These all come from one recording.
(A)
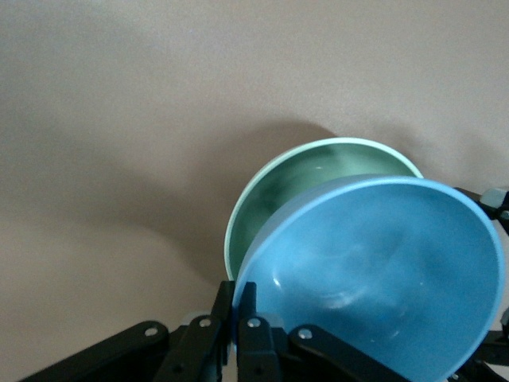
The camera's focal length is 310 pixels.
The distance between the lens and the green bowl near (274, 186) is 8.6 inches.
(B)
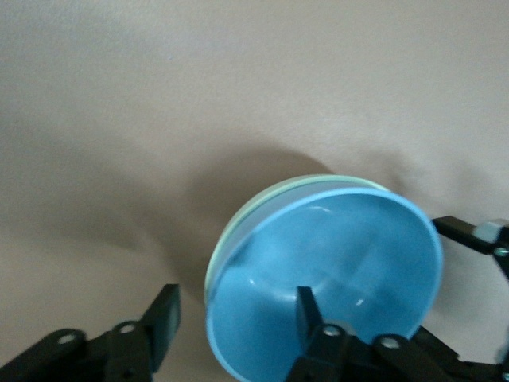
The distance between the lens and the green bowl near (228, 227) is 6.5 inches.
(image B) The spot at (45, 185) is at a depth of 7.4 inches.
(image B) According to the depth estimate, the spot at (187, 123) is 7.5 inches from the camera.
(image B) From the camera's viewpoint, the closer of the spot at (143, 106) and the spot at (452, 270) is the spot at (143, 106).
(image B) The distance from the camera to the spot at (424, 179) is 9.0 inches.
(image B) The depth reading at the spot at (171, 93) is 7.2 inches.
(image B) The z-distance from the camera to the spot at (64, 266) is 8.0 inches.
